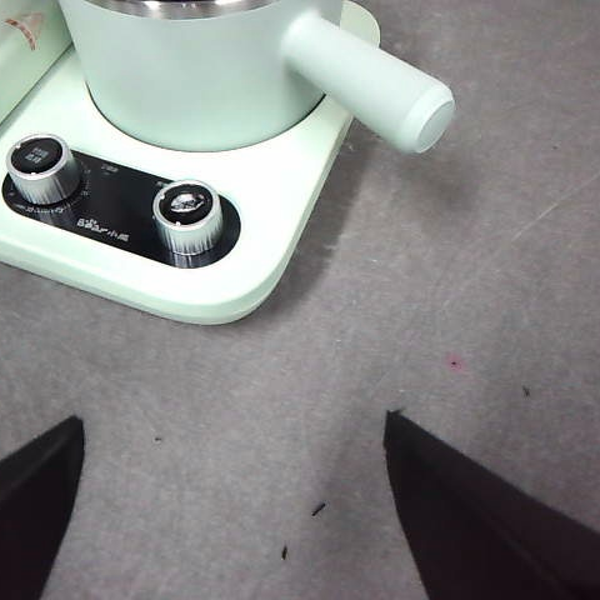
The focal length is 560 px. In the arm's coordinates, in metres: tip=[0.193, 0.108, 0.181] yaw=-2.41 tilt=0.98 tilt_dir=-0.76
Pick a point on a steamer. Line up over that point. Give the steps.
Steamer: at (183, 75)
Going straight down, the gripper lands at: (271, 568)
Gap right in the picture ≈ -0.031 m
Gap up in the picture ≈ 0.200 m
Picture right, in the arm's axes = (cos(yaw), sin(yaw)) = (cos(-2.41), sin(-2.41)) = (-0.744, -0.668)
Picture up, in the arm's axes = (-sin(yaw), cos(yaw)) = (0.668, -0.744)
Move = gap right × picture right + gap up × picture up = -0.031 × (-0.744, -0.668) + 0.200 × (0.668, -0.744) = (0.157, -0.128) m
Target = tip + move = (0.193, 0.108) + (0.157, -0.128) = (0.350, -0.020) m
Distance to move = √(0.157² + (-0.128)²) = 0.203 m
Already lined up (within 0.02 m)? 0.203 ≥ 0.02, so no
